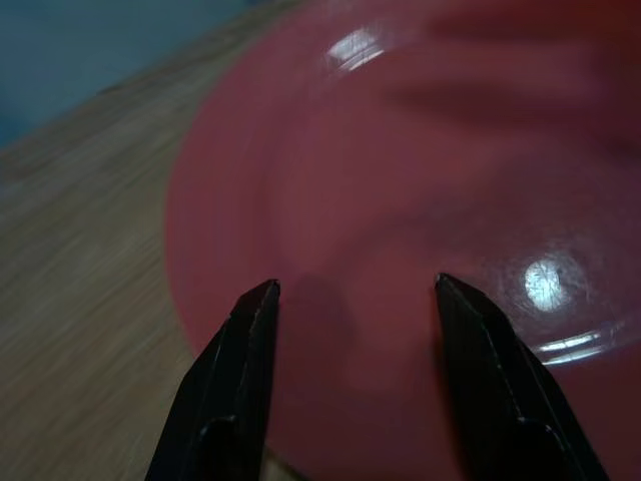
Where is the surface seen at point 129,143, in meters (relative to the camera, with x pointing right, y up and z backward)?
(-0.100, 0.050, -0.211)

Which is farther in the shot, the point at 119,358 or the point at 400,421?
the point at 119,358

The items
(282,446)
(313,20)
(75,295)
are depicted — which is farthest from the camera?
(313,20)

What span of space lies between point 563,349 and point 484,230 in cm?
3.6

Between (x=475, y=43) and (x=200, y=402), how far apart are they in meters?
0.155

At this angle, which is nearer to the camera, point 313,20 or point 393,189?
point 393,189

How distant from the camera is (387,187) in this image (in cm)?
13.1

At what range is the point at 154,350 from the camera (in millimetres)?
125

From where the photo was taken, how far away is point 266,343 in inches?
3.61

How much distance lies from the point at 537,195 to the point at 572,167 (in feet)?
0.048

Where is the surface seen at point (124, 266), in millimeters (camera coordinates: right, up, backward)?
(-73, -10, -151)

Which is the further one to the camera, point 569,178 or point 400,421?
point 569,178

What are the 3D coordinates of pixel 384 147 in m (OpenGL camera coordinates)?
(0.021, 0.032, -0.142)

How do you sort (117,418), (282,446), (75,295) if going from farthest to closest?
(75,295), (117,418), (282,446)

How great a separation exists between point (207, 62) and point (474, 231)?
0.668 feet

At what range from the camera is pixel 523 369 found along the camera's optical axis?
7.1 centimetres

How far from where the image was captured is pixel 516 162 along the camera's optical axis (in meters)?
0.124

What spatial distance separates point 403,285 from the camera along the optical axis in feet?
0.364

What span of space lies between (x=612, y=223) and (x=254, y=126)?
0.124 m

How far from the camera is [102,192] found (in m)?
0.189

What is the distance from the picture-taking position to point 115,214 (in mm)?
174

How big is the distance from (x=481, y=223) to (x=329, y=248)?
4.4cm

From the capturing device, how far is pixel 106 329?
0.135 m
